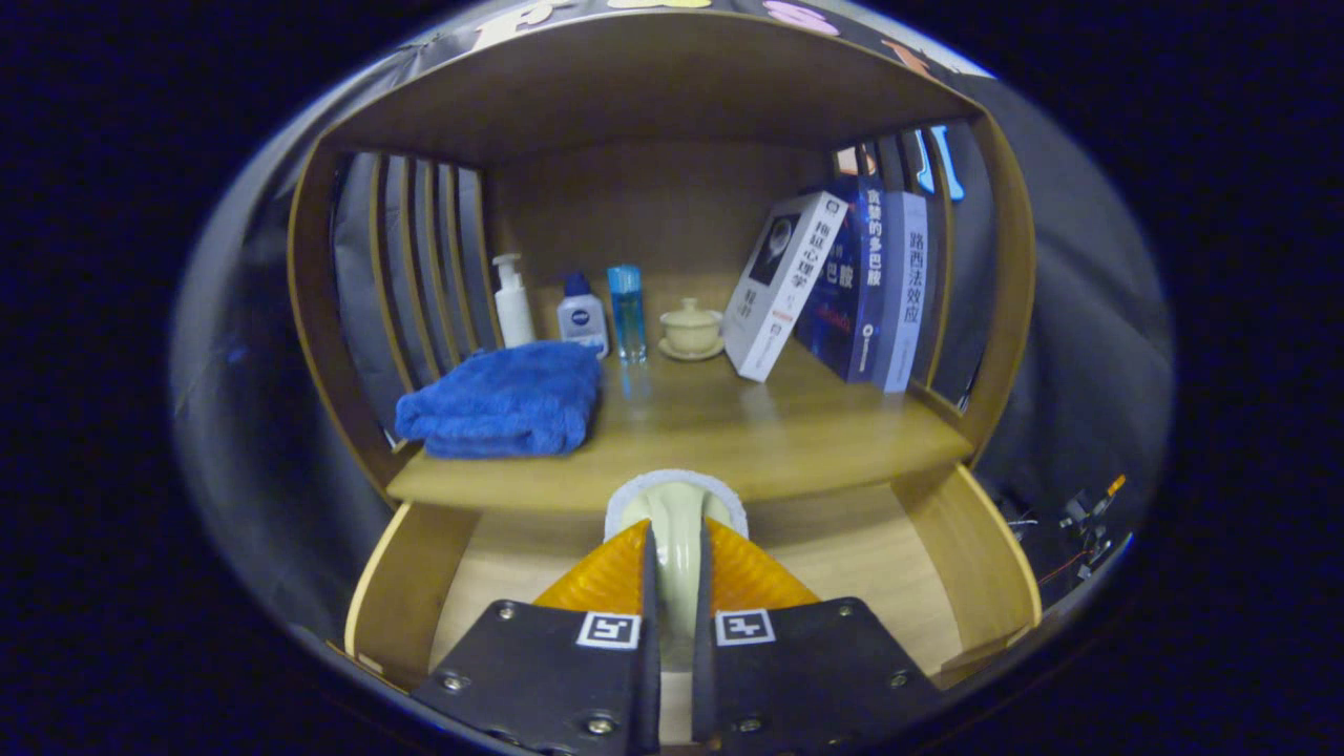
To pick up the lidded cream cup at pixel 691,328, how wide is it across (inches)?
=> 2.8
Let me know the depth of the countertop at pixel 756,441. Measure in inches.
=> 11.0
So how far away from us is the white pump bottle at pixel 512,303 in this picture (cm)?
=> 39.8
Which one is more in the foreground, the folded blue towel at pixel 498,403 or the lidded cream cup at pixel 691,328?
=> folded blue towel
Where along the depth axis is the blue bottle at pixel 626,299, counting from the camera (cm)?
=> 39.5
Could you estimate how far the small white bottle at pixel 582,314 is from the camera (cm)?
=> 42.1
